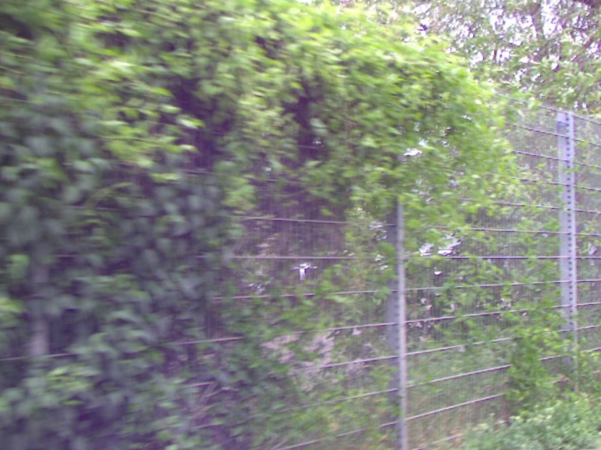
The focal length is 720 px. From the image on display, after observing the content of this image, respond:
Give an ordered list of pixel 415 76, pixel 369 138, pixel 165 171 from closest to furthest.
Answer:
pixel 165 171, pixel 369 138, pixel 415 76

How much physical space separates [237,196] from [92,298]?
1180 mm

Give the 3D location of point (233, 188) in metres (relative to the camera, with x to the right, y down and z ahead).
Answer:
(-0.33, -0.17, 3.39)

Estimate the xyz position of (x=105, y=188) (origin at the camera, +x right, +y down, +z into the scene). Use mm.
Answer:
(-866, -155, 3095)

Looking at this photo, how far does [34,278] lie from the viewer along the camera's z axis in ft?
9.08

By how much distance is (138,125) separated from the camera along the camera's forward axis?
3.18 metres

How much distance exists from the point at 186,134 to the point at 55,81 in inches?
36.8

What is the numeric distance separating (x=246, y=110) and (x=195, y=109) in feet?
0.97

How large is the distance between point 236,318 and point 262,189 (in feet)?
2.29

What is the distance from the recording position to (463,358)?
670 centimetres

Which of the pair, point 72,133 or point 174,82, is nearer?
point 72,133

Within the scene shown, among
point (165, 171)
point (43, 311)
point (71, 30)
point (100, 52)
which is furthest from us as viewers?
point (165, 171)

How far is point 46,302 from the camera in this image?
8.91 ft

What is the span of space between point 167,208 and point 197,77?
603 millimetres

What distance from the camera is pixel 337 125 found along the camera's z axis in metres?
4.06

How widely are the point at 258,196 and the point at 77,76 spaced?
129cm

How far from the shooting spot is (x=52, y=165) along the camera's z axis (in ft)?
9.61

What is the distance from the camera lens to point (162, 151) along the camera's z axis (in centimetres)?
305

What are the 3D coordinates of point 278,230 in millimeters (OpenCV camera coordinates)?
(-136, 34, 4057)

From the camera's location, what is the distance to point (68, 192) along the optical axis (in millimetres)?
2875

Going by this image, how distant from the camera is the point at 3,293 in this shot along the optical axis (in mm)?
2707

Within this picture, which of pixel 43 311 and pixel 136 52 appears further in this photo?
pixel 136 52

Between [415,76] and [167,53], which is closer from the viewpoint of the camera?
[167,53]
